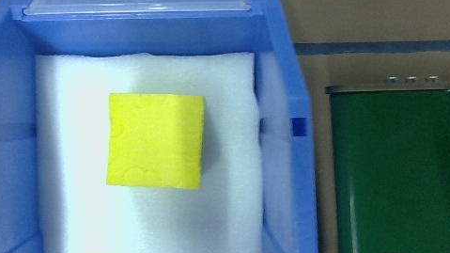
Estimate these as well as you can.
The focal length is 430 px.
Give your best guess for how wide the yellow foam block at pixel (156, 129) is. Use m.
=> 0.057 m
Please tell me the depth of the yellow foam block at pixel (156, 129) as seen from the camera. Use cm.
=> 27.2 cm
